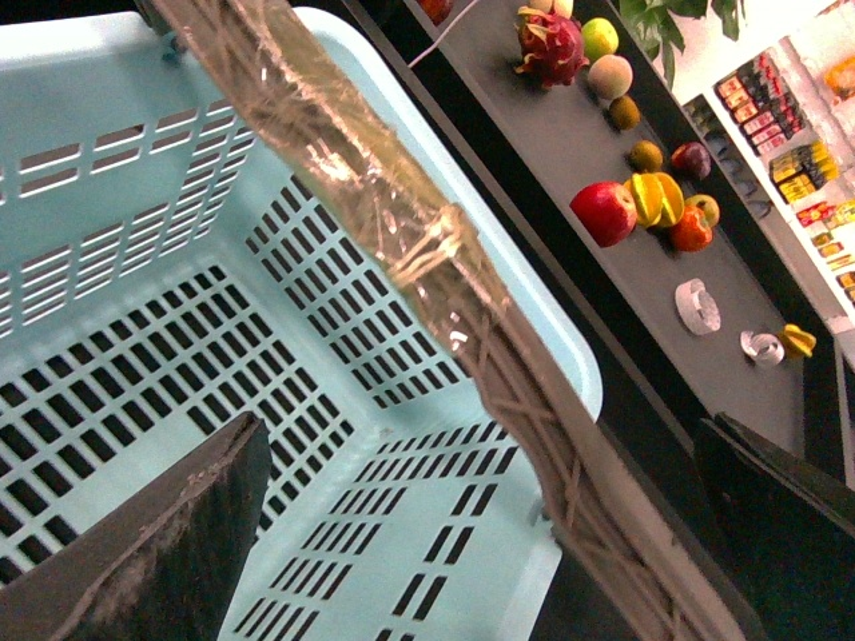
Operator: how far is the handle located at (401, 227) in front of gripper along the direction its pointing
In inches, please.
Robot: 0.4
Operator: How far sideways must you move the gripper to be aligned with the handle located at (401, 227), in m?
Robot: 0.015 to the left
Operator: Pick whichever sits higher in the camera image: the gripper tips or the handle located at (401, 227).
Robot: the handle located at (401, 227)
